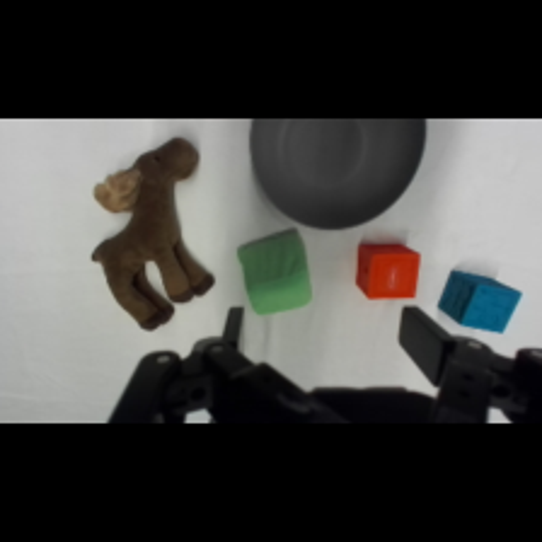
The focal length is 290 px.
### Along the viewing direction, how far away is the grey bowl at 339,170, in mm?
About 346 millimetres.

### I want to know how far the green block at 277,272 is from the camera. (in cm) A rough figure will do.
About 35 centimetres.

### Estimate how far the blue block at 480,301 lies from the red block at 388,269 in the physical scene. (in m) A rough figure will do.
About 0.12 metres.

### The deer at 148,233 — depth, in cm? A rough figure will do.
About 33 centimetres.

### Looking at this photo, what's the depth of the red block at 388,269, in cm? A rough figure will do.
About 34 centimetres.

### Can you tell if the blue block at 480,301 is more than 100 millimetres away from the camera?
Yep.

